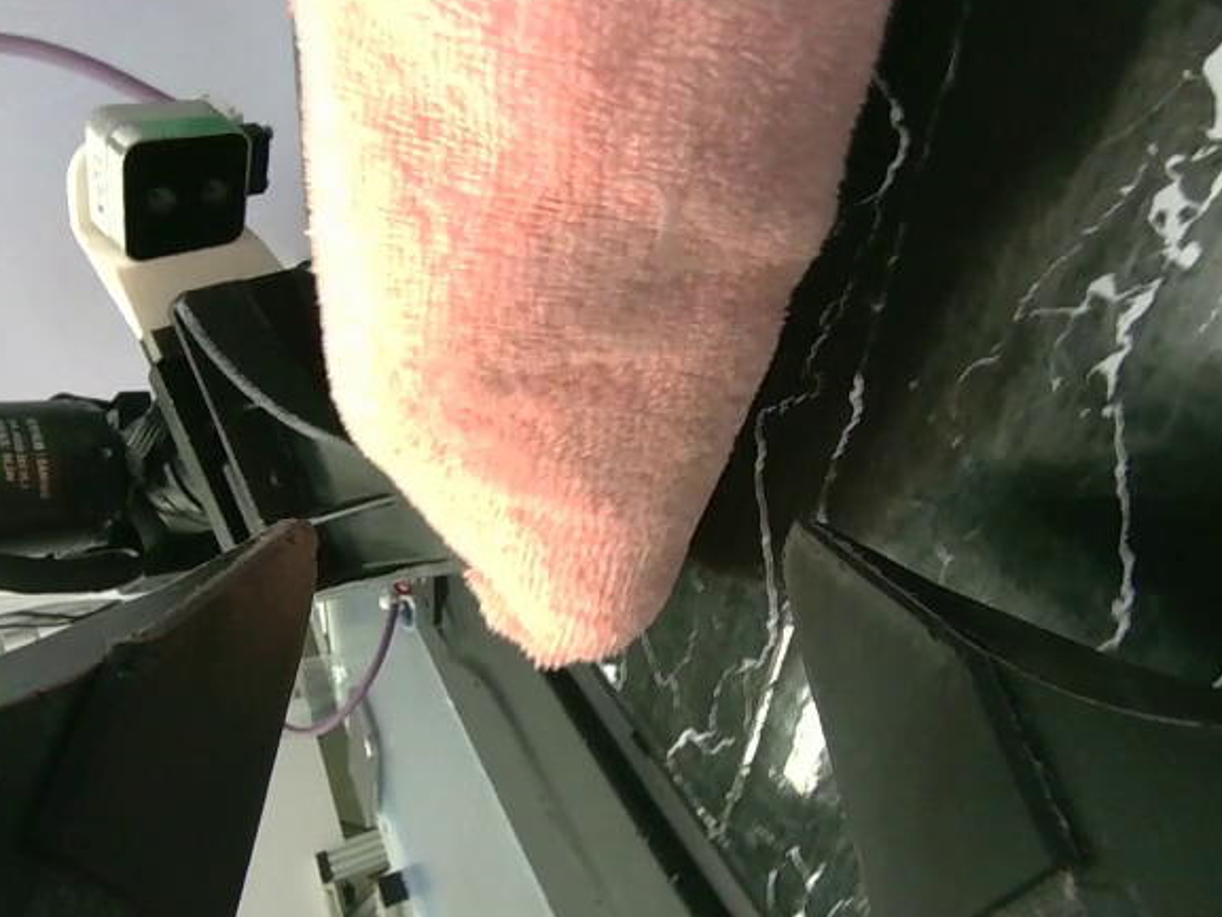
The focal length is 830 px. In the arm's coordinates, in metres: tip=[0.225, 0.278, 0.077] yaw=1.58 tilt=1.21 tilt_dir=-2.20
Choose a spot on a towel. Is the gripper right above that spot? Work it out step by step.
Towel: pixel (579, 123)
Going straight down, the gripper lands at: (831, 487)
Error right in the image ≈ 0.019 m (measured in the arm's xy plane; from this camera angle, the point appears left of the landing spot)
Error up in the image ≈ 0.070 m
Image right, in the arm's axes = (cos(yaw), sin(yaw)) = (cos(1.58), sin(1.58)) = (-0.009, 1.000)
Image up, in the arm's axes = (-sin(yaw), cos(yaw)) = (-1.000, -0.009)
Move = error right · image right + error up · image up = 0.019 · (-0.009, 1.000) + 0.070 · (-1.000, -0.009) = (-0.070, 0.018) m
Goal = tip + move = (0.225, 0.278) + (-0.070, 0.018) = (0.155, 0.296) m
Distance to move = √((-0.070)² + 0.018²) = 0.072 m
Lined up (within 0.02 m)? 0.072 ≥ 0.02, so no
